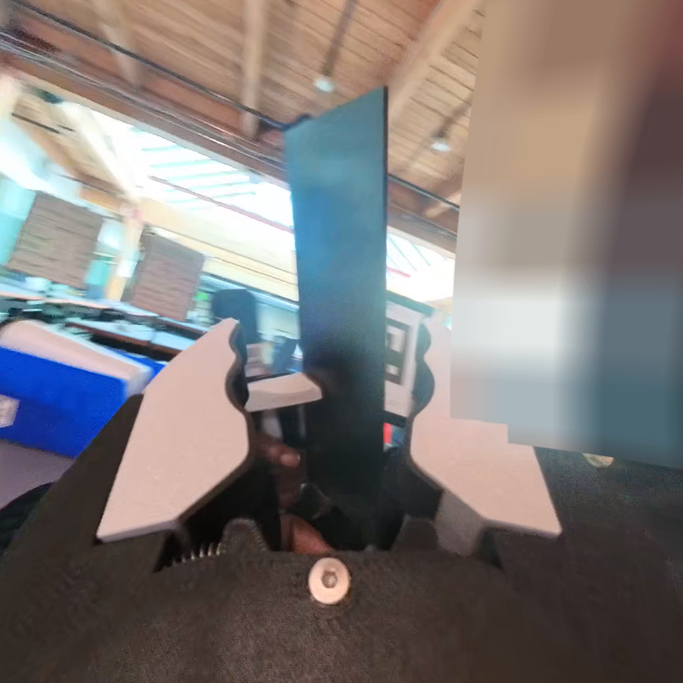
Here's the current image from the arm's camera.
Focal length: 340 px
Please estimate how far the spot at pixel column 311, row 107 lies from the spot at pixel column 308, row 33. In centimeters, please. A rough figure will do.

roughly 82 centimeters

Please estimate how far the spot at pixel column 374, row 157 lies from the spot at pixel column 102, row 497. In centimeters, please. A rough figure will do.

roughly 13 centimeters

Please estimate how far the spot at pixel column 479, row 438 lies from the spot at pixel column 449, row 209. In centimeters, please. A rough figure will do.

roughly 515 centimeters

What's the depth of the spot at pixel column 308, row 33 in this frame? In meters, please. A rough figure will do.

It's about 2.85 meters away.

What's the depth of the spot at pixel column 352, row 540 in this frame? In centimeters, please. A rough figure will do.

I'd estimate 22 centimeters.

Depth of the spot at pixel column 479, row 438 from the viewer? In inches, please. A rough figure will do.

Maybe 3 inches.

